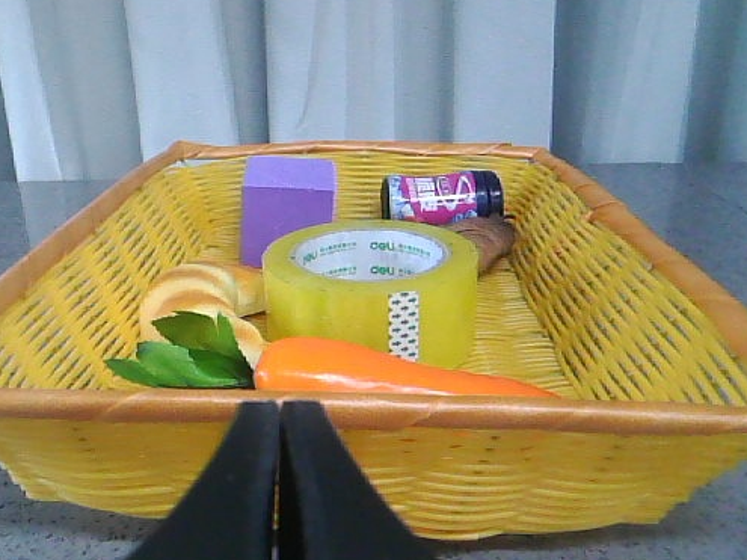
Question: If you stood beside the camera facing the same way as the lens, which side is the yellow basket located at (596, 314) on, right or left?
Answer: right

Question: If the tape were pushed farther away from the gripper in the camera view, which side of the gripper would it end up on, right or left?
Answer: right

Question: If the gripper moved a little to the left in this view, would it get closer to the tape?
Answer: no

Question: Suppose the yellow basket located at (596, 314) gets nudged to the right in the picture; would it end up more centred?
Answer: no

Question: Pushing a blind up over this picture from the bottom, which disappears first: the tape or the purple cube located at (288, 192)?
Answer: the tape

